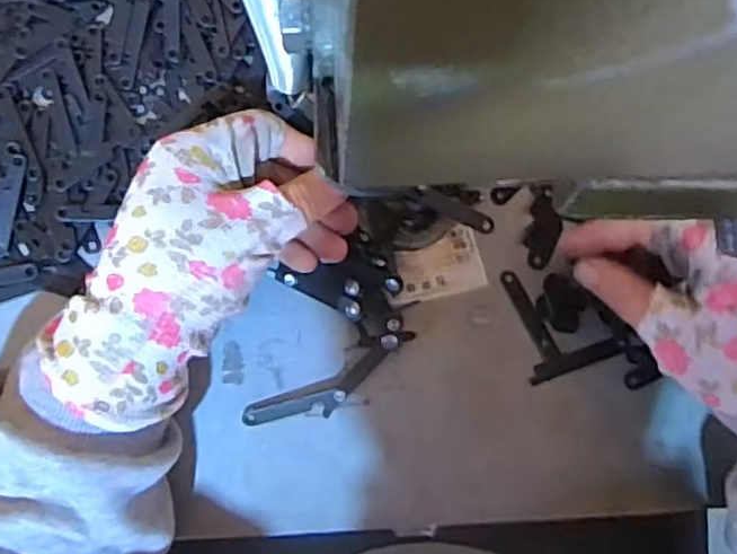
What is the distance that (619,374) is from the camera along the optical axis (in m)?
0.36

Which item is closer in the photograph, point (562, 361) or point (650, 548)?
point (562, 361)

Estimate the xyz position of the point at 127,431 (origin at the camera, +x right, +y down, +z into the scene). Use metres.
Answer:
(-0.096, 0.061, 0.284)

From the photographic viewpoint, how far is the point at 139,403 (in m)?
0.28

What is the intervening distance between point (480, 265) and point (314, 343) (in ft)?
0.31

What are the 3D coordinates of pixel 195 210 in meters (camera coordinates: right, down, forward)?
(-0.068, -0.026, 0.277)

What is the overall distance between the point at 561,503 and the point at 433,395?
0.08 metres

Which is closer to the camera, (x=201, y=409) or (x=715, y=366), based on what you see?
(x=715, y=366)

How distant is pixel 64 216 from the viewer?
0.35m

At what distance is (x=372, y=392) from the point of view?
36.0 cm

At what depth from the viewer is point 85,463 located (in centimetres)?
26.3

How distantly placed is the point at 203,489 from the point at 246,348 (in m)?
0.07

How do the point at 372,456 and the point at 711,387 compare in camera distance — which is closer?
the point at 711,387

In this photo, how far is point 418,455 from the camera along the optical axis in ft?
1.17

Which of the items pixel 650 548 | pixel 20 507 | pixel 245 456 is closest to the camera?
pixel 20 507

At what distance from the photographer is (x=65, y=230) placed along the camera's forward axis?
1.152 feet

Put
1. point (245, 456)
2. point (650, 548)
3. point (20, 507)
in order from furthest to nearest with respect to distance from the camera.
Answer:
1. point (650, 548)
2. point (245, 456)
3. point (20, 507)

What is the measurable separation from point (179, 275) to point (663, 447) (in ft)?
0.83

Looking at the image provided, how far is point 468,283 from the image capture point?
1.203 feet

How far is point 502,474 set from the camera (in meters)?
0.35

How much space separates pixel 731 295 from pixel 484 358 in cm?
12.5

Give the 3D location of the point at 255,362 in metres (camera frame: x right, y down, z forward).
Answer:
(-0.057, 0.042, 0.356)

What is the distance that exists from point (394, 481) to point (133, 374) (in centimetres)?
14.5
